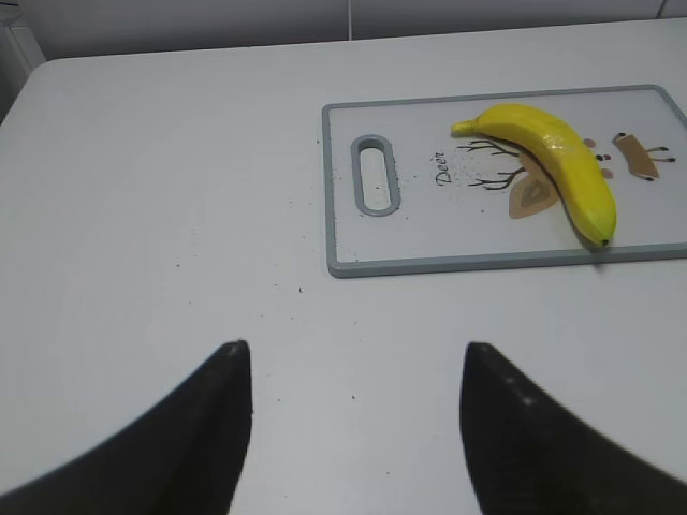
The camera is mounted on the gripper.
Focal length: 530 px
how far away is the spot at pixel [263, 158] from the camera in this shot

0.515m.

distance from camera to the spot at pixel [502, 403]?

0.092m.

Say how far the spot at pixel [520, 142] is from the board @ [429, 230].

0.131m.

